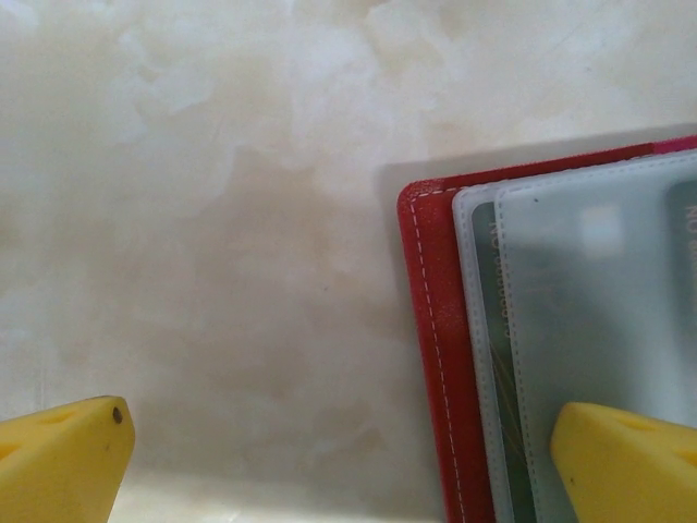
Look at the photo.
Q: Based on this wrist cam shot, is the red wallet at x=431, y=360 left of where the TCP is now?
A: No.
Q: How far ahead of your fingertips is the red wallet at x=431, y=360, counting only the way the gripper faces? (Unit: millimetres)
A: 7
